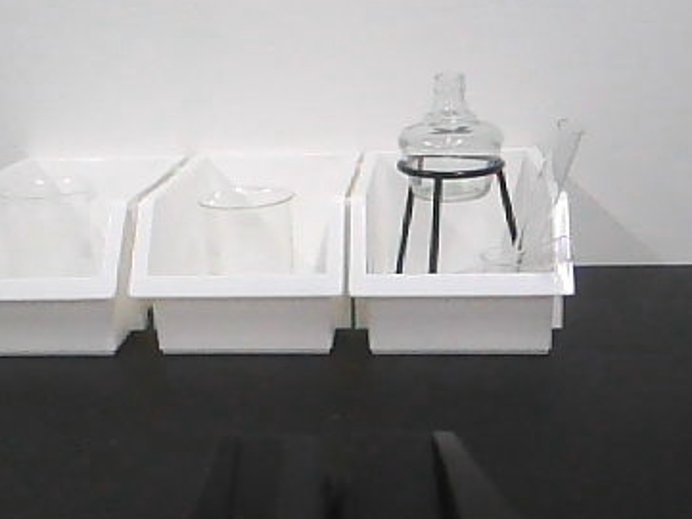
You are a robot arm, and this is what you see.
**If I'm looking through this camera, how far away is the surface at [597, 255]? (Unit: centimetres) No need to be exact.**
87

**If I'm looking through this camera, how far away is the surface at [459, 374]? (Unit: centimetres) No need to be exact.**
65

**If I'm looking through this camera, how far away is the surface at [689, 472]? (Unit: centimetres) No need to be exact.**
52

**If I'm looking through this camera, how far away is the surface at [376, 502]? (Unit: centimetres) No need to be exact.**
10

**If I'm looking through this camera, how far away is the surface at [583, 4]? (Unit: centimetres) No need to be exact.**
81

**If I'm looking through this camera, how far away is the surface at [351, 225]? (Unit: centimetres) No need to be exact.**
67

